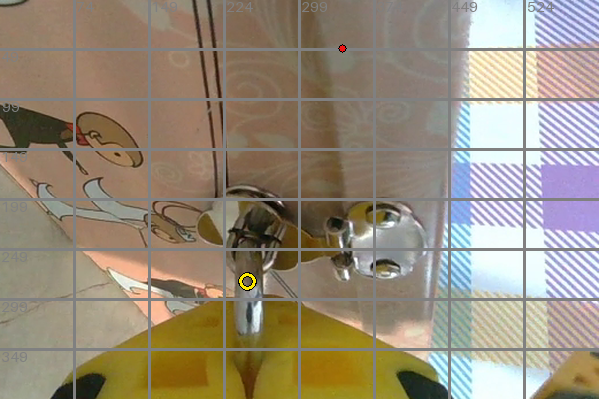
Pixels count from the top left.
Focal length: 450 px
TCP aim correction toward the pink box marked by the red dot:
Right: 1.2 centimeters; up: 5.9 centimeters.
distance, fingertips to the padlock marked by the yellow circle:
2.5 centimeters.
